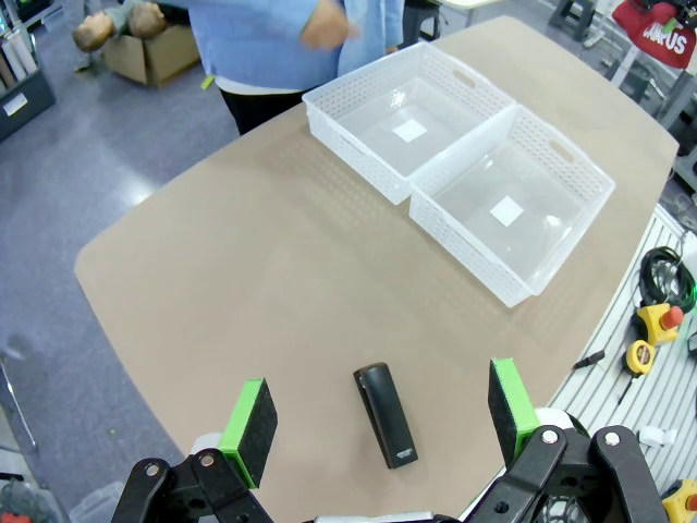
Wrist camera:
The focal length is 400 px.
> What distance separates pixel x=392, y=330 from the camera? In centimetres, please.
47.8 cm.
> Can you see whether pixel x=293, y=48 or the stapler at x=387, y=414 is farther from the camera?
Pixel x=293, y=48.
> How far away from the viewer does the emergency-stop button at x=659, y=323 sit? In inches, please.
23.1 in.
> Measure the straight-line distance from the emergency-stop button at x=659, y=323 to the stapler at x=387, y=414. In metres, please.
0.589 m.
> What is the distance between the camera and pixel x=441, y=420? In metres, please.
0.432 m.
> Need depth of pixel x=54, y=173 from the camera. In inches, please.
65.6 in.
